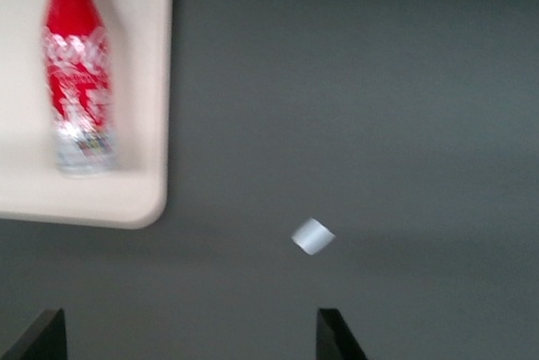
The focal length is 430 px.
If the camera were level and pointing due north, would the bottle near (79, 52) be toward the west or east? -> west
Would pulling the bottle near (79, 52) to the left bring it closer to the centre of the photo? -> no
